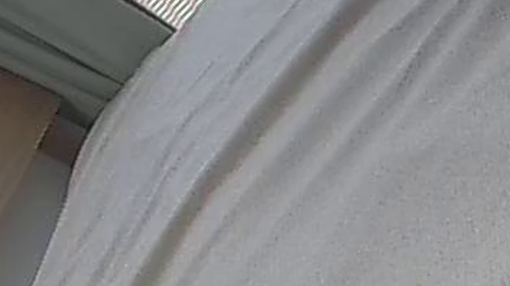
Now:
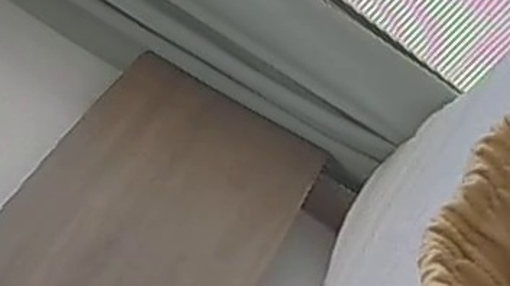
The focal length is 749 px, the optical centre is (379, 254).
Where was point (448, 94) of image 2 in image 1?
[164, 33]
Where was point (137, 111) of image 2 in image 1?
out of view
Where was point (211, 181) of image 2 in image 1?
out of view
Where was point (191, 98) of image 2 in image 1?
out of view
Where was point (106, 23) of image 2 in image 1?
out of view
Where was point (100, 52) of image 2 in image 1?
out of view
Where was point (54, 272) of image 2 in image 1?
out of view
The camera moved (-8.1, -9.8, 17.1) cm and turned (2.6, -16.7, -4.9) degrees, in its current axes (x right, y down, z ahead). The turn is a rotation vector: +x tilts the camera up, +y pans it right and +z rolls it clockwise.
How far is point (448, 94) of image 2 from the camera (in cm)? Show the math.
In image 1: (164, 33)
Lens distortion: too large to triangulate
Estimated depth ≈ 124.2 cm
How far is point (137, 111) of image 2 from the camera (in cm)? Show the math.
In image 1: out of view, so can't triangulate
Estimated depth ≈ 124.0 cm
